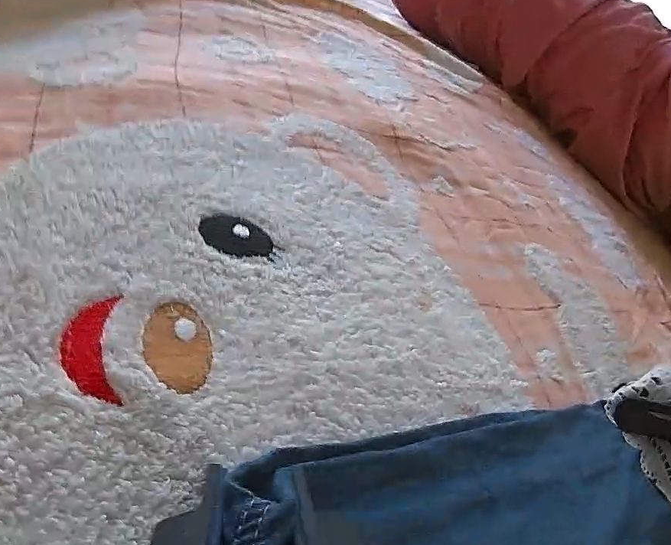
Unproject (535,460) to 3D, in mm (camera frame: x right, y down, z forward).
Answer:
(85, 71, 169)

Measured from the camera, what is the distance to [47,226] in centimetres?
15.7

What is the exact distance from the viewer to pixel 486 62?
2.186ft

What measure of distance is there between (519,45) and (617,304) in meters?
0.44

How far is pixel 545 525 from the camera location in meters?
0.15

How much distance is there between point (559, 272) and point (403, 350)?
7.45 inches

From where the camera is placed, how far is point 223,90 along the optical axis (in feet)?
0.93

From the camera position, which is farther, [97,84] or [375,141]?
[375,141]

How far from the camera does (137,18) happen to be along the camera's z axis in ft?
1.07

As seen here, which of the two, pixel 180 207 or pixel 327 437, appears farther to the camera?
pixel 180 207

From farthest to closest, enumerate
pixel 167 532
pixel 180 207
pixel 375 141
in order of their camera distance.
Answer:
pixel 375 141 > pixel 180 207 > pixel 167 532

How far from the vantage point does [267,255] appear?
19.3 centimetres

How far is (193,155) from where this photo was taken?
22.2 centimetres

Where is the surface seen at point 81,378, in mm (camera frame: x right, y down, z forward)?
(-75, 30, 123)

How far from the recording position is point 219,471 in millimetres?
109

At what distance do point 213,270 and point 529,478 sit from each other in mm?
147

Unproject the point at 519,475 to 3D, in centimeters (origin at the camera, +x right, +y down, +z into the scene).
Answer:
(7.4, 7.4, 16.0)

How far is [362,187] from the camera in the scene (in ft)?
0.88

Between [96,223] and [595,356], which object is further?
[595,356]

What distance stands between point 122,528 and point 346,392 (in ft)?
0.29

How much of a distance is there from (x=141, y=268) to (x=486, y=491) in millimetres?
149

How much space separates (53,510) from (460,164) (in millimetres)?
353

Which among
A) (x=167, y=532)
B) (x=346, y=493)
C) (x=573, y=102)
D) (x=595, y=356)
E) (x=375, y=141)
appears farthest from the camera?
(x=573, y=102)
